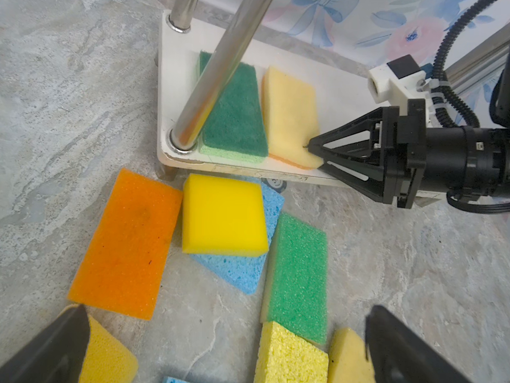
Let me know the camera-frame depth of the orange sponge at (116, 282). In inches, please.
9.5 inches
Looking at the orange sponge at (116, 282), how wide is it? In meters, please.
0.065 meters
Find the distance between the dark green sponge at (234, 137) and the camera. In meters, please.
0.283 meters
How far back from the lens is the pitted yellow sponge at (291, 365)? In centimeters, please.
26.9 centimeters
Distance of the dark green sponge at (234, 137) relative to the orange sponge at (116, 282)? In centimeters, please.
15.8 centimeters
